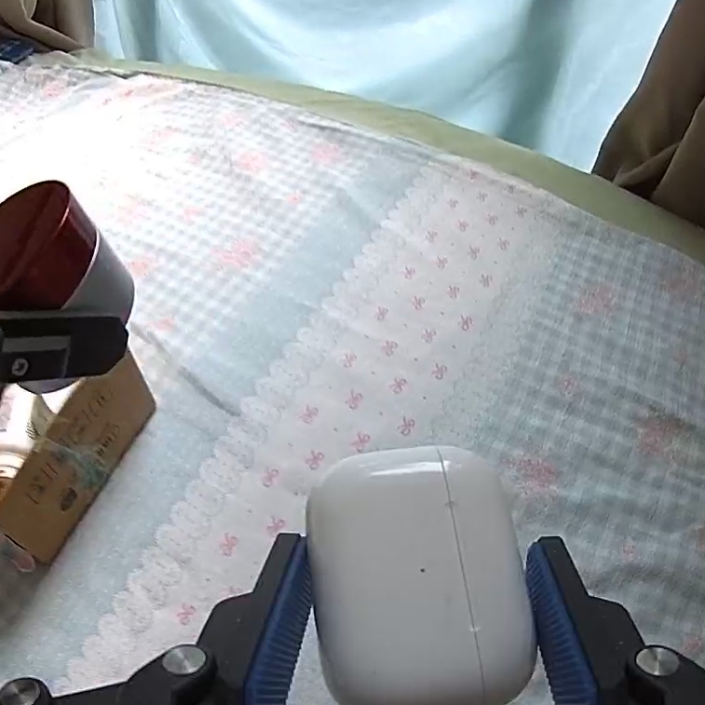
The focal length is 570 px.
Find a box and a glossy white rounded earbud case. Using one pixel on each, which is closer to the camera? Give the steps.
Box: at (33, 516), depth ≈ 33.1 cm
Glossy white rounded earbud case: at (416, 566), depth ≈ 10.6 cm
Comparison: 10.6 < 33.1
Answer: glossy white rounded earbud case
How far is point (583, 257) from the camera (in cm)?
58.1
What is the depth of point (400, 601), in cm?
10.3
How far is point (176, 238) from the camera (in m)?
0.555
